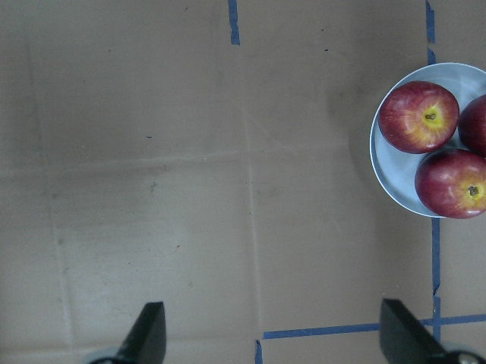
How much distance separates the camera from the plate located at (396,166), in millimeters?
roughly 422 millimeters

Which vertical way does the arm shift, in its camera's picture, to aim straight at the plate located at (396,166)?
up

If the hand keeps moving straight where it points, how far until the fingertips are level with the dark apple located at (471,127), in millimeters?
roughly 233 millimeters

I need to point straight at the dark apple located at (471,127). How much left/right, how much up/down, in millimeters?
right by 237 millimeters; up by 98 millimeters

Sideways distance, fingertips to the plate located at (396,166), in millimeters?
right by 169 millimeters

